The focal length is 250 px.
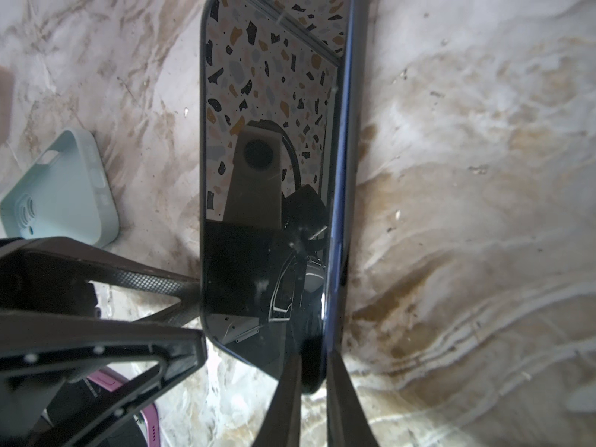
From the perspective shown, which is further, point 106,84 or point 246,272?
point 106,84

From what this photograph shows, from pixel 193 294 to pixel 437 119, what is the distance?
0.131 m

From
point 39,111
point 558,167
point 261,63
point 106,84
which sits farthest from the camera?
point 39,111

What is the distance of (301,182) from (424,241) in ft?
0.160

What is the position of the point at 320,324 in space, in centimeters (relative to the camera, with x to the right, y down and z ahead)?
(0.9, 3.6, 9.5)

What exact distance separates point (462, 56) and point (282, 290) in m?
0.098

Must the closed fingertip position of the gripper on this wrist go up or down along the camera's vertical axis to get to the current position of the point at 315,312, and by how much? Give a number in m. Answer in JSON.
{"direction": "up", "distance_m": 0.018}

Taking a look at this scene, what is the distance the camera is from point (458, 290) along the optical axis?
0.082m

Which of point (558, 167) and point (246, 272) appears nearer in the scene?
point (558, 167)

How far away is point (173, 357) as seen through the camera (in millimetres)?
98

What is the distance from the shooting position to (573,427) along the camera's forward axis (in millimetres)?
71

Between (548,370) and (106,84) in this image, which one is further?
(106,84)

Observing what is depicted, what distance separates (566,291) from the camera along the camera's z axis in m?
0.068

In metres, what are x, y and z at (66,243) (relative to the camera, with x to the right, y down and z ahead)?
(-0.109, 0.009, 0.127)

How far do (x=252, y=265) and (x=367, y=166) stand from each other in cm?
6.1

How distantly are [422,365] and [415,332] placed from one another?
1.2cm

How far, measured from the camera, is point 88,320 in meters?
0.089

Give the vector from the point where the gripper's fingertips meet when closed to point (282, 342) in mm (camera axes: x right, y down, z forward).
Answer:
(-12, -3, 11)

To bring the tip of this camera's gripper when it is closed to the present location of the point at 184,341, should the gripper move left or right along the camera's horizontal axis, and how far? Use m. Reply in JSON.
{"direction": "left", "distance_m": 0.048}

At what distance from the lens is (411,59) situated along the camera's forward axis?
0.081 metres

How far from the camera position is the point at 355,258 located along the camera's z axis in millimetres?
98

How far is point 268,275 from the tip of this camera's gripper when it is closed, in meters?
0.036

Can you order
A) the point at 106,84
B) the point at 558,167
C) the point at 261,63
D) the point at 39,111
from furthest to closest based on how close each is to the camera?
the point at 39,111 → the point at 106,84 → the point at 261,63 → the point at 558,167

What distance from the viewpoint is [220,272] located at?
0.120 metres

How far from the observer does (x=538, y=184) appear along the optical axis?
0.068 metres

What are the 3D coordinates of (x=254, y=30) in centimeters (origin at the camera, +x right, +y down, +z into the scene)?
(-1.6, -6.8, 9.6)

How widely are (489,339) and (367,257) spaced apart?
0.047 m
